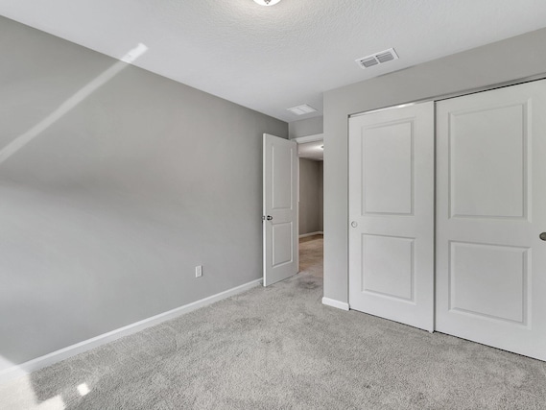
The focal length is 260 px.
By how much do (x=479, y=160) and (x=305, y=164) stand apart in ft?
20.4

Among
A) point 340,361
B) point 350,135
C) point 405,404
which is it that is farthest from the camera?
point 350,135

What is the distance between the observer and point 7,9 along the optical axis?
1584mm

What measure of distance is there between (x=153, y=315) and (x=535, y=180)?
10.9 feet

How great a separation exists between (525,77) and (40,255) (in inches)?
147

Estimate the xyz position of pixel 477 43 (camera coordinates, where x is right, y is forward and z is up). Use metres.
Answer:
(1.57, 2.12, 1.25)

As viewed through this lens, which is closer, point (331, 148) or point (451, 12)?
point (451, 12)

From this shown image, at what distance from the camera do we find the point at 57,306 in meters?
1.88

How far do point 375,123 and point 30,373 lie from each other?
3.45 m

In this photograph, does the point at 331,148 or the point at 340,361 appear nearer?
the point at 340,361

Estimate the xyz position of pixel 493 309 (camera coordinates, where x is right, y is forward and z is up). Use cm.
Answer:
(174, 218, -83)

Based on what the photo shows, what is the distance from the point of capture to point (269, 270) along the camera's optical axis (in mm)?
3611

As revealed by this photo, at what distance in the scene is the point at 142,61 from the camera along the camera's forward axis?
2242 mm

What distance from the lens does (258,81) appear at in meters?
2.66

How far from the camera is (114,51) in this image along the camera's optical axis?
208 cm

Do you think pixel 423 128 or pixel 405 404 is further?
pixel 423 128

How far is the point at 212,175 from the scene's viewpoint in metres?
3.03

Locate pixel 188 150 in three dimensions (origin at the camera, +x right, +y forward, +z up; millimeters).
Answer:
(-905, 2766, 582)

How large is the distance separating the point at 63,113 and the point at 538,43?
3.49 m

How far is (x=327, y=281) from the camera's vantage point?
302 centimetres

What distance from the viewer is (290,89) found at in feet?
9.43

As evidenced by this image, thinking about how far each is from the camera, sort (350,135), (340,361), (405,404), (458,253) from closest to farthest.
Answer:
(405,404) → (340,361) → (458,253) → (350,135)

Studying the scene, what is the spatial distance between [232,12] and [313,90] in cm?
143
